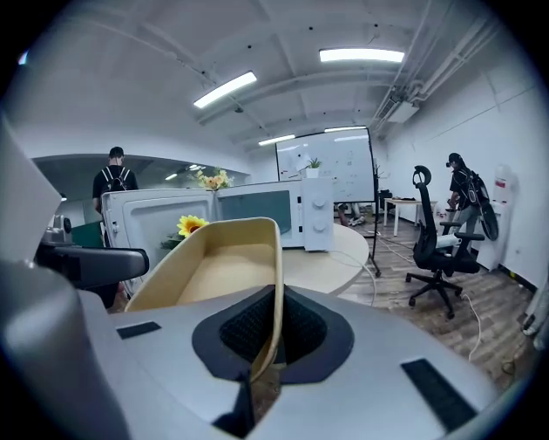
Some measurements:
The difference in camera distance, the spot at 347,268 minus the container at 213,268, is 0.6ft.
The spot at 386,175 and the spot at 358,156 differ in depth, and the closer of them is the spot at 358,156.
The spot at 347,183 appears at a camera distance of 4.7ft.
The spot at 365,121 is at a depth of 10.1ft.
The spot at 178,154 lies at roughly 8.7ft from the camera.
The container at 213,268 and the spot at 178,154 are 12.5ft apart.
